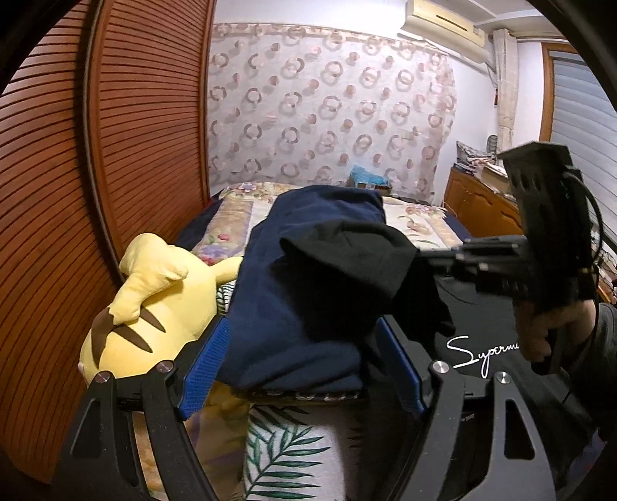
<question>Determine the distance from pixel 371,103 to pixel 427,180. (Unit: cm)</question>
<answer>Around 86.1 centimetres, point to point.</answer>
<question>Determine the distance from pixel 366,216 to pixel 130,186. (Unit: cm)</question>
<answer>Around 62.0 centimetres, point to point.</answer>
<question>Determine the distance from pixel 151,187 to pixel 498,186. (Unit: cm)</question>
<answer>Around 202.6 centimetres, point to point.</answer>
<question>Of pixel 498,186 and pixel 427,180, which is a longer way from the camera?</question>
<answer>Pixel 427,180, it's more distant.</answer>
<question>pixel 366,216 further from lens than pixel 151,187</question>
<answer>no</answer>
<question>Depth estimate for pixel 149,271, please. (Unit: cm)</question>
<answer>Approximately 34.8 centimetres.</answer>
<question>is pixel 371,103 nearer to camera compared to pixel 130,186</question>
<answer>no</answer>
